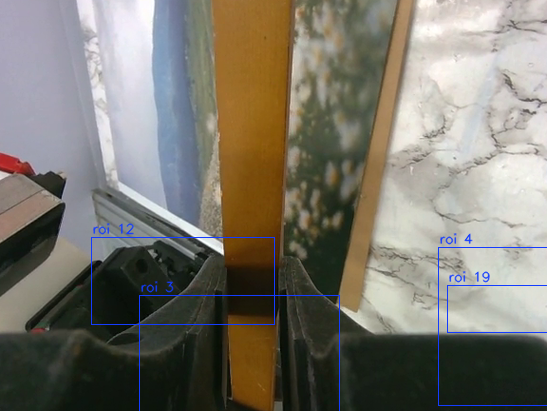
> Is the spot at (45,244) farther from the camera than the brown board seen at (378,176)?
No
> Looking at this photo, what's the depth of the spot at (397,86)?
0.258m
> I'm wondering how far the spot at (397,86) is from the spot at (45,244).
0.233m
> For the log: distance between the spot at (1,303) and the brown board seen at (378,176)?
0.248m
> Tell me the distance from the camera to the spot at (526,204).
0.233m
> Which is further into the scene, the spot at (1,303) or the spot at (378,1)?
The spot at (378,1)
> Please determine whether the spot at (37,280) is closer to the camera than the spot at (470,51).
Yes
